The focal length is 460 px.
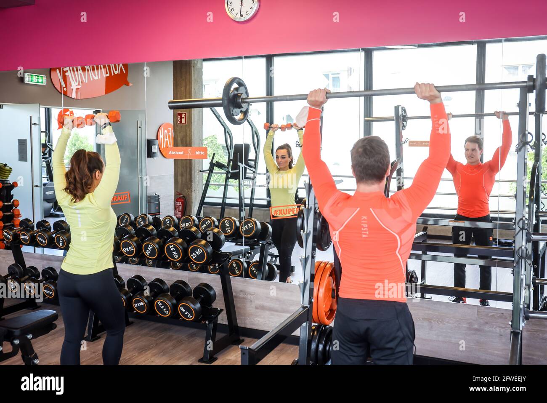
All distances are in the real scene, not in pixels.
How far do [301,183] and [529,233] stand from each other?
74.9 inches

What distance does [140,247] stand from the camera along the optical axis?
3.78 m

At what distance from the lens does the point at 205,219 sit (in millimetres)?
3850

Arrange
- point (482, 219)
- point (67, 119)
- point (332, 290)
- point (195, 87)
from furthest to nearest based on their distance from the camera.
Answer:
1. point (195, 87)
2. point (482, 219)
3. point (67, 119)
4. point (332, 290)

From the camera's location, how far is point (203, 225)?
3.83m

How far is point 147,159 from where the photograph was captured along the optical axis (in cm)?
426

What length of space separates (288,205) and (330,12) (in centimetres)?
152

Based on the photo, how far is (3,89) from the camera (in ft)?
15.8

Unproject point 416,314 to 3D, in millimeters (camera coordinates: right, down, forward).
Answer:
(988, 780, 3172)

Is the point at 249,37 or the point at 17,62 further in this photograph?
the point at 17,62

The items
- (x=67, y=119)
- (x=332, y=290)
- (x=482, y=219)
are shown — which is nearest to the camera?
(x=332, y=290)

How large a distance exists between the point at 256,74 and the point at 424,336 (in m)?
2.26

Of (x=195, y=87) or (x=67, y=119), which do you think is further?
(x=195, y=87)

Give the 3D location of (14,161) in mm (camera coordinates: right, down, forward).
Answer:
(-2810, -439, 5000)

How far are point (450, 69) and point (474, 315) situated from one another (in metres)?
1.65

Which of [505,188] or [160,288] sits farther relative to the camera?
[160,288]

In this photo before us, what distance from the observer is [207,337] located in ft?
11.0

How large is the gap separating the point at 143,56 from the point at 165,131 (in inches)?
25.4

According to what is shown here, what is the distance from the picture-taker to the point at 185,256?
12.0 ft

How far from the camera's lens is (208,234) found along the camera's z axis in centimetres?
373

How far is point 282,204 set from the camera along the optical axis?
3844 mm

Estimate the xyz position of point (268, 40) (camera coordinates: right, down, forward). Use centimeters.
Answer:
(-4, -118, 337)

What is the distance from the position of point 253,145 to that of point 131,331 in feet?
6.09
